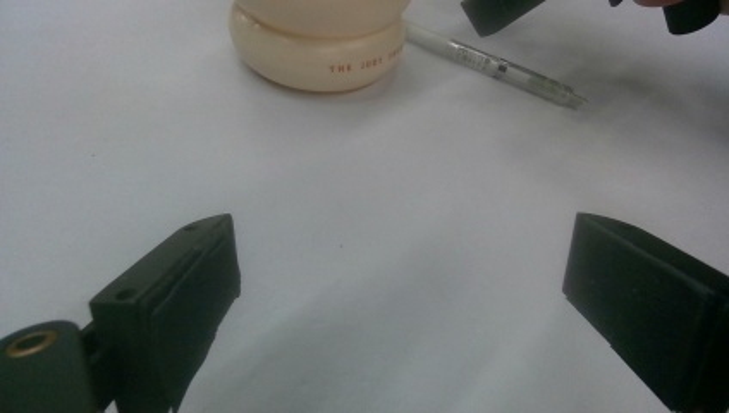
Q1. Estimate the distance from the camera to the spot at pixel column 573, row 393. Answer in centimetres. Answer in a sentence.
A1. From the lens, the spot at pixel column 573, row 393 is about 13.0 centimetres away.

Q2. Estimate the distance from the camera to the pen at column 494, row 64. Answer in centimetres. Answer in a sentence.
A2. From the lens, the pen at column 494, row 64 is about 24.4 centimetres away.

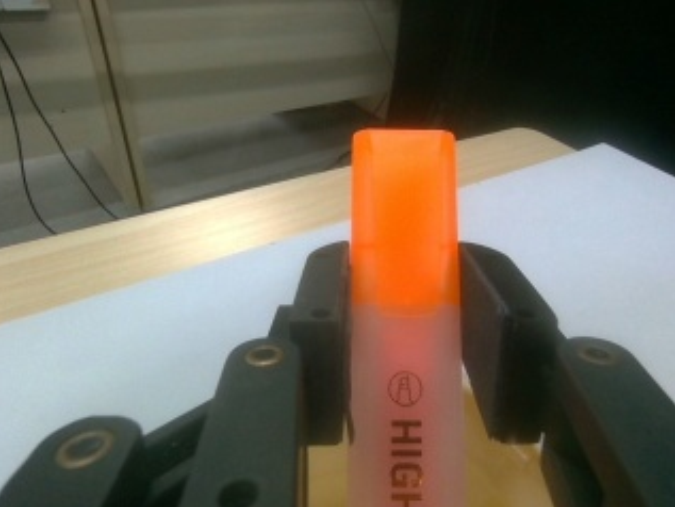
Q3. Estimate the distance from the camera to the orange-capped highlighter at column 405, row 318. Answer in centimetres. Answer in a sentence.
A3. From the lens, the orange-capped highlighter at column 405, row 318 is about 8.4 centimetres away.

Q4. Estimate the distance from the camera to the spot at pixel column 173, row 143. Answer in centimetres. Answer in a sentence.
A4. From the lens, the spot at pixel column 173, row 143 is about 177.3 centimetres away.

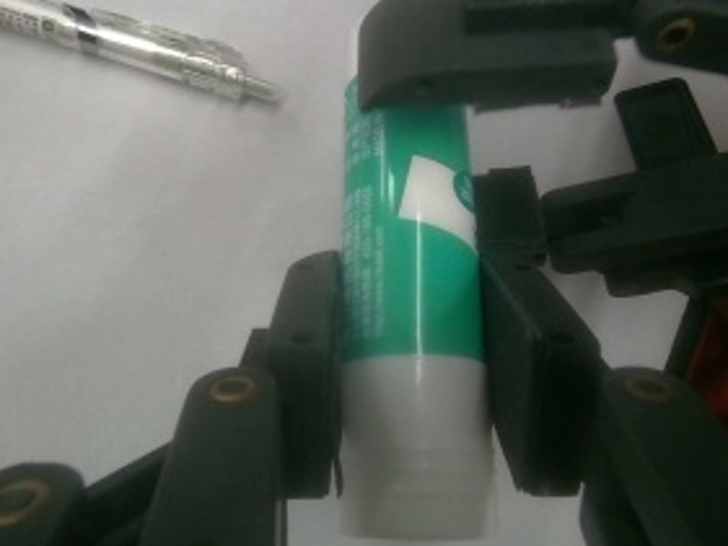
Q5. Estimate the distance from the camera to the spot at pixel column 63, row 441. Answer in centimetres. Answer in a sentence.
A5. From the lens, the spot at pixel column 63, row 441 is about 14.1 centimetres away.

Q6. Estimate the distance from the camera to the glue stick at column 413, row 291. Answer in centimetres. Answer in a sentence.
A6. From the lens, the glue stick at column 413, row 291 is about 8.0 centimetres away.

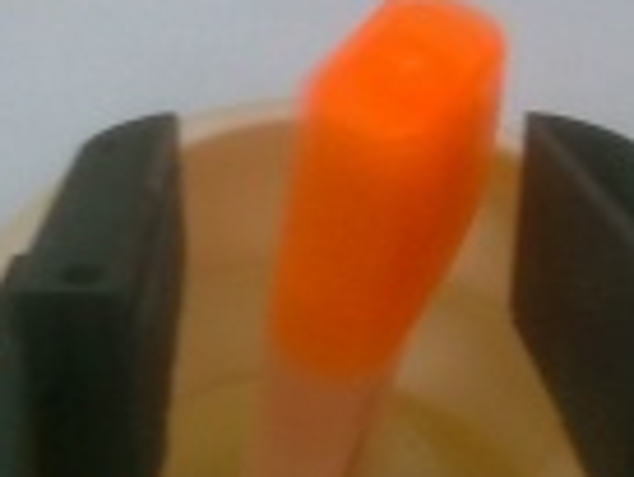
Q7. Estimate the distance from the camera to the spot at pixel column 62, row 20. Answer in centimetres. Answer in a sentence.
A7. From the lens, the spot at pixel column 62, row 20 is about 28.5 centimetres away.

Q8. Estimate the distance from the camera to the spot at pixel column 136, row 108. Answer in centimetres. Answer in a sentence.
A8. From the lens, the spot at pixel column 136, row 108 is about 26.5 centimetres away.

